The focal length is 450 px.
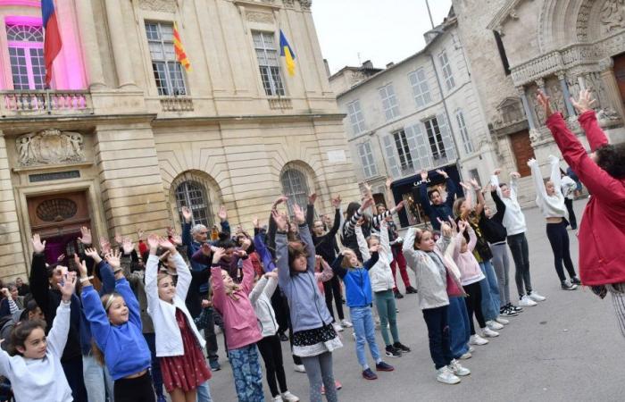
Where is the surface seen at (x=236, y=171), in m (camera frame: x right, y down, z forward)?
(-2.70, -1.03, 15.99)

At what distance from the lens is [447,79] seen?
92.8 feet

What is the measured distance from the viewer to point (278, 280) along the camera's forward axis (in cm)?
474

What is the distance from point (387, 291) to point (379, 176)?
28.2 meters

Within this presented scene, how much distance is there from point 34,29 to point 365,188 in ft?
42.7

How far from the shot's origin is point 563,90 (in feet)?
68.8

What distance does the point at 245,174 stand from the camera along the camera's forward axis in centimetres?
1623

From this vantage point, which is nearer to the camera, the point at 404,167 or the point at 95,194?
the point at 95,194

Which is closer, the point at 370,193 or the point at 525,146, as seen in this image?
the point at 370,193

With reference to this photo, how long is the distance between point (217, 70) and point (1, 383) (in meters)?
13.4

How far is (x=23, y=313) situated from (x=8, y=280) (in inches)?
300

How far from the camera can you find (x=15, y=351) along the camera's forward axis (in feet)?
11.6

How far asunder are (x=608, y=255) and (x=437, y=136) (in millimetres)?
28768

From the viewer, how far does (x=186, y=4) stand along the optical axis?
16.2 meters

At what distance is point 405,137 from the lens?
1275 inches

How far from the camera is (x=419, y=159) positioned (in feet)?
104

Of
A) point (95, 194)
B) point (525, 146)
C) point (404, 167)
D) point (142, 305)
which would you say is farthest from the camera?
point (404, 167)

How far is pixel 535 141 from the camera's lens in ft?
72.5

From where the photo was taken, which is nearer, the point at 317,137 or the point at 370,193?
the point at 370,193

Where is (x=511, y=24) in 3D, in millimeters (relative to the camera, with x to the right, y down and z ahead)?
(9978, -8857, 22672)

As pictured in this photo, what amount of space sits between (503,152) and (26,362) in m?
25.0

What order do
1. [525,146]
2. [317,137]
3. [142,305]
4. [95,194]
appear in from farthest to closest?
[525,146] → [317,137] → [95,194] → [142,305]

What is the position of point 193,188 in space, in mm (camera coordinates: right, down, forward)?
(-4120, -447, 15602)
